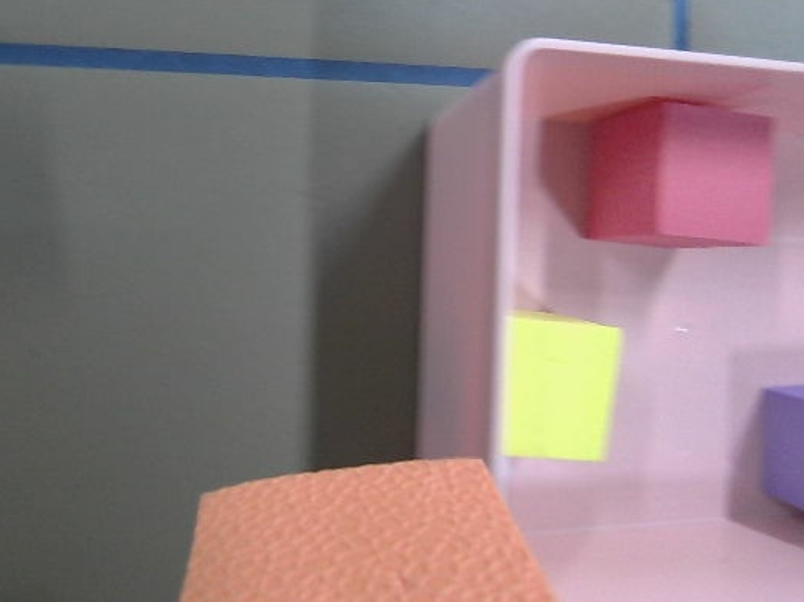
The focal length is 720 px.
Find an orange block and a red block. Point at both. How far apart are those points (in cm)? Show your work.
Orange block: at (416, 531), depth ≈ 13.3 cm
Red block: at (682, 171), depth ≈ 33.6 cm
Difference in the image plane ≈ 17.5 cm
Depth difference = 33.6 - 13.3 = 20.3 cm
Distance = sqrt(difference in the image plane^2 + depth difference^2) = sqrt(17.5^2 + 20.3^2) = 26.8 cm
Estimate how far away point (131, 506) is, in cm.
34.2
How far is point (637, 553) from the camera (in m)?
0.370
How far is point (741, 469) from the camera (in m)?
0.412
